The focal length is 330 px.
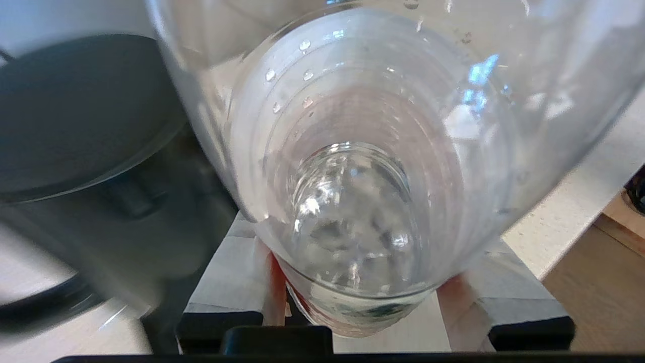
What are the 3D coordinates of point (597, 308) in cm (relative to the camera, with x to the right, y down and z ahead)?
(92.2, 41.2, 109.2)

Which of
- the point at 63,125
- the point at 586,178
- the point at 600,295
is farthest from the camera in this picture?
the point at 600,295

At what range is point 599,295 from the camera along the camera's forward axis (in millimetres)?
1117

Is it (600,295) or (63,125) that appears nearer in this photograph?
(63,125)

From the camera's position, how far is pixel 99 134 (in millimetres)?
185

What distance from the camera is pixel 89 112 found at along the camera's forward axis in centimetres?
19.2

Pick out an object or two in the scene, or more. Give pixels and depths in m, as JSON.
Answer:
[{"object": "black kettle", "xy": [75, 115], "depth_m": 0.190}]

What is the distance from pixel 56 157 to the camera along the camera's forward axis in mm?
174

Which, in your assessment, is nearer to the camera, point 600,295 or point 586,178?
point 586,178

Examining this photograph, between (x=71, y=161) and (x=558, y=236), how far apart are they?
1.572 feet

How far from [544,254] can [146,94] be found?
432 mm

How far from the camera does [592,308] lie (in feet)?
3.588

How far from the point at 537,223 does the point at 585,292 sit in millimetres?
1016

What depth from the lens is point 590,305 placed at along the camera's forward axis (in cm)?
110.4

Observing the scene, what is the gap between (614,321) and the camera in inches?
42.93

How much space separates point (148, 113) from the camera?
7.64 inches

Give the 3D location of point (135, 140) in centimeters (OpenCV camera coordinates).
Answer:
(-10.7, -2.6, 18.5)

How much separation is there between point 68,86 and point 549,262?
1.556 ft
